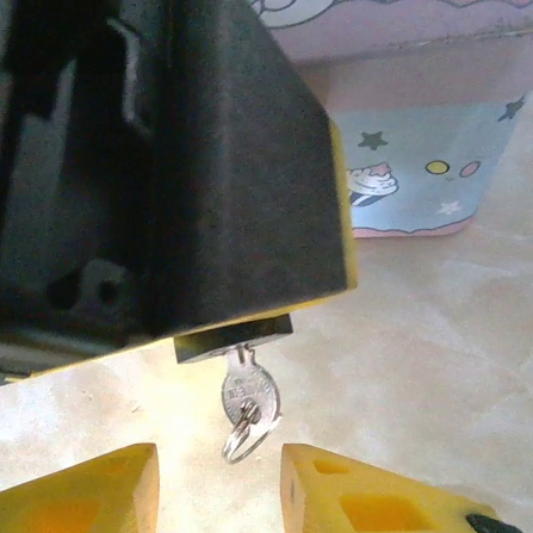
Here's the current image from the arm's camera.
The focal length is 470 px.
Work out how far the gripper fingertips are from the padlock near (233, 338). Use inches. 1.1
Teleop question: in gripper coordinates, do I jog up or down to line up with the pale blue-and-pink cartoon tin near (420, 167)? up
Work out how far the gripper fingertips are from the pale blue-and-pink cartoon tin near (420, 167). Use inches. 3.5
